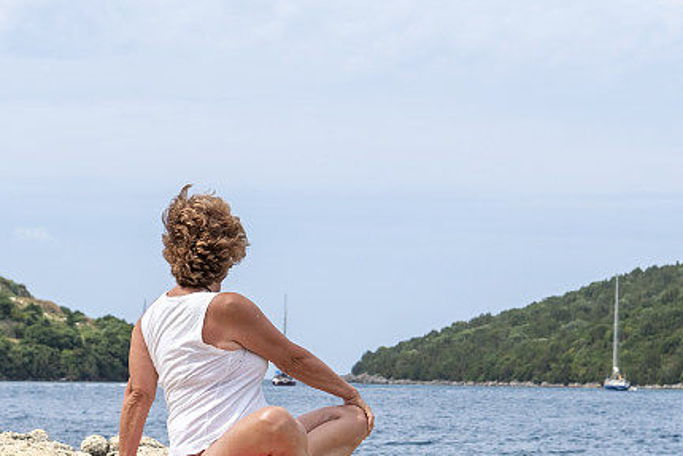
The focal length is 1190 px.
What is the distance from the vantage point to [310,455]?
17.8 ft

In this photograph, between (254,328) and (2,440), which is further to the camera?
(2,440)

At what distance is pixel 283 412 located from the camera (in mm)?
5078

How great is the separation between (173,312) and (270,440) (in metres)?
0.77

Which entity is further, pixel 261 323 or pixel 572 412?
pixel 572 412

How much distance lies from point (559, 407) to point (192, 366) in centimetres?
7389

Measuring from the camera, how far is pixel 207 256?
5.36m

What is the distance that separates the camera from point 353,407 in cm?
567

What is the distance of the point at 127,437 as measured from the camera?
18.5 ft

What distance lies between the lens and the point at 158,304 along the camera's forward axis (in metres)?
5.50

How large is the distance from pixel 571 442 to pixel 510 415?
973 inches

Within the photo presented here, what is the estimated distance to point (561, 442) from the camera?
3857 centimetres

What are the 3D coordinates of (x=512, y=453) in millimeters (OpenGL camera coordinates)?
(4708, -6233, -32460)

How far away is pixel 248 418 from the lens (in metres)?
5.10

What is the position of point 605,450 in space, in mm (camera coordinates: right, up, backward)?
(7951, -6696, -35212)

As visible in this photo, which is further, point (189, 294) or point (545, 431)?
point (545, 431)

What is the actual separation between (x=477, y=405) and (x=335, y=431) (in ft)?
245

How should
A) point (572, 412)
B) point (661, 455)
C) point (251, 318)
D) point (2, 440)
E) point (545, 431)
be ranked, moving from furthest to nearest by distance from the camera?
1. point (572, 412)
2. point (545, 431)
3. point (661, 455)
4. point (2, 440)
5. point (251, 318)

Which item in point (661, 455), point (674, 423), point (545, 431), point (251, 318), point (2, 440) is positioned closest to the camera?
point (251, 318)

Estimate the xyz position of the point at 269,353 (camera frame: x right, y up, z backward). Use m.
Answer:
(-0.32, -0.56, -5.31)

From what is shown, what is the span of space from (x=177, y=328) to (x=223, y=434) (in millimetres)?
517

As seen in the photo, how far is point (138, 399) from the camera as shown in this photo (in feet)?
18.2

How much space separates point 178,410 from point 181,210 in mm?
912
